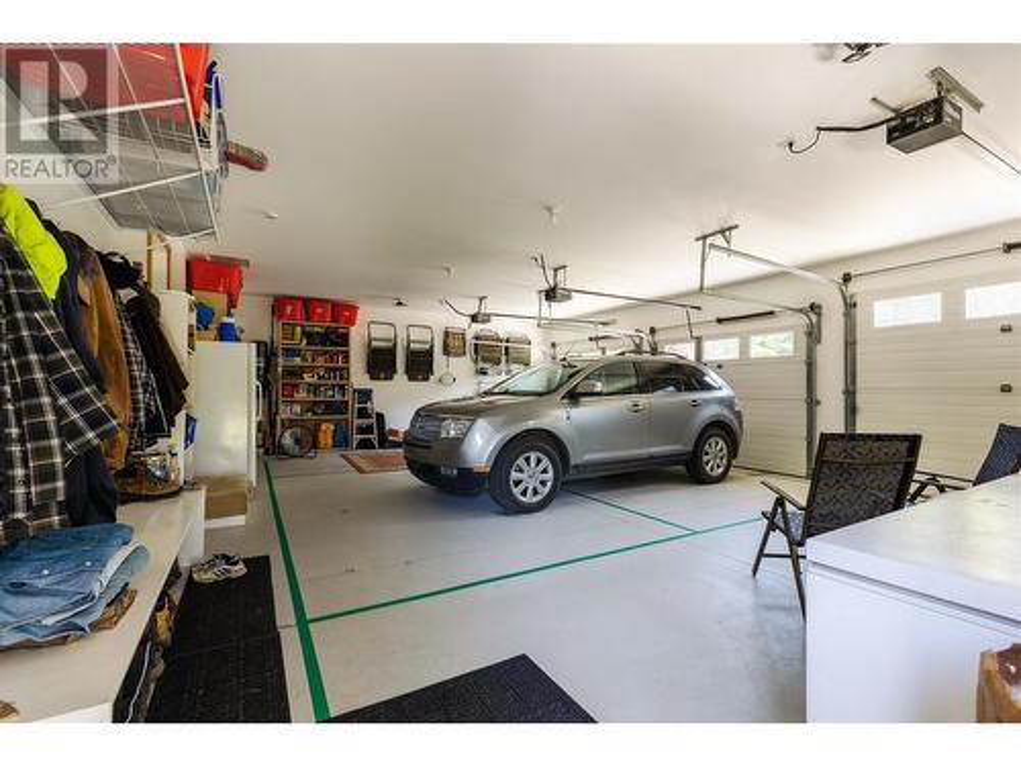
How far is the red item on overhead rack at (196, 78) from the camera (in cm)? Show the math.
Opposite edges: (196, 43), (196, 122)
Actual size ~ 26.3 cm
Size in pixels = 122 - 43 = 79 px
Focal length ~ 430 px
Distance from the camera = focal length * actual size / size in pixels = 430 * 26.3 / 79 = 143.2 cm
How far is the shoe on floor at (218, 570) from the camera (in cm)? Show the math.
Opposite edges: (190, 572), (245, 564)
Actual size ~ 32.3 cm
Size in pixels = sqrt((245 - 190)**2 + (572 - 564)**2) = 56 px
Distance from the camera = focal length * actual size / size in pixels = 430 * 32.3 / 56 = 248.0 cm
